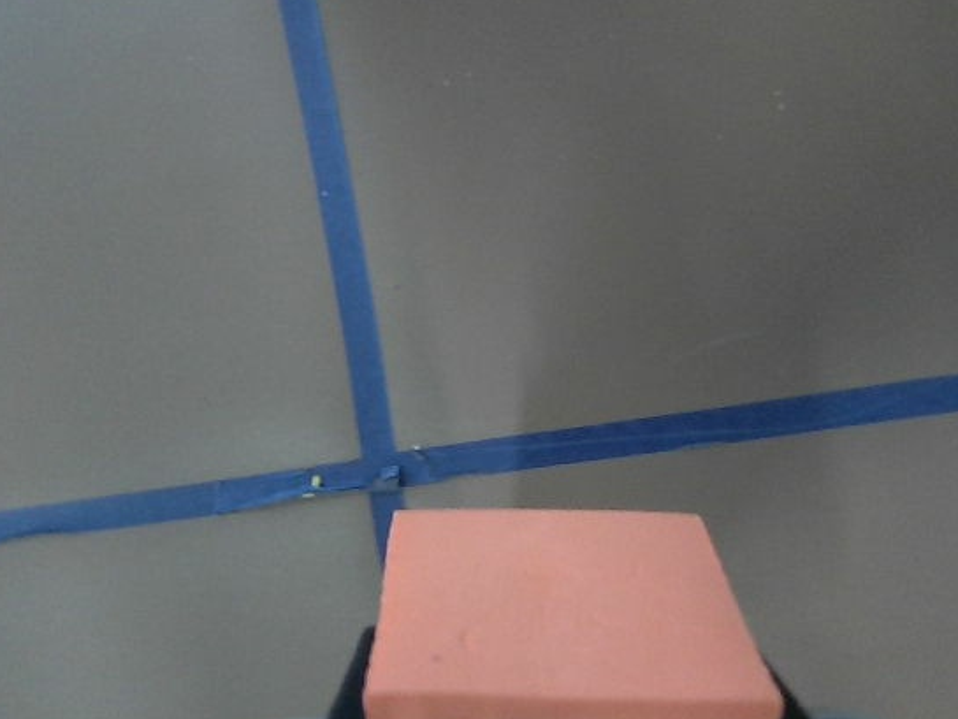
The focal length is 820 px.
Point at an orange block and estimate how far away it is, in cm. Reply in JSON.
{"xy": [561, 649], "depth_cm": 12.1}
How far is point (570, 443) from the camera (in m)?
0.219
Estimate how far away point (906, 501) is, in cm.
21.2
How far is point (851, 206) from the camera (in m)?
0.206
